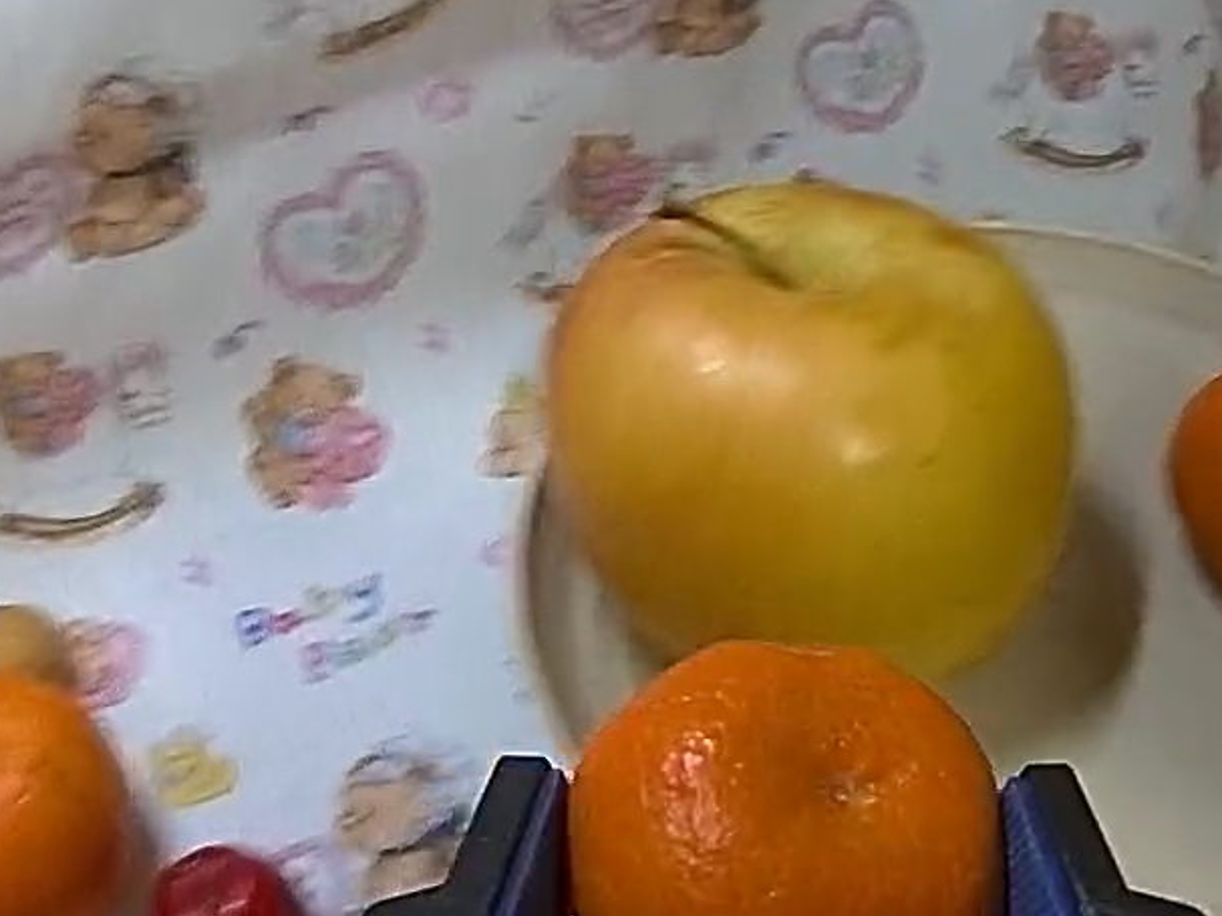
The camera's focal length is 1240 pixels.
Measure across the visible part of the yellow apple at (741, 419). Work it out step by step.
Real span ≈ 8.1 cm
Opposite edges: (544, 399), (1075, 453)
Span in pixels = √((1075 - 544)² + (453 - 399)²) = 534 px
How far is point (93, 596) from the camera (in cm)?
22.7
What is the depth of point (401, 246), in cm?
24.8
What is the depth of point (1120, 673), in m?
0.220
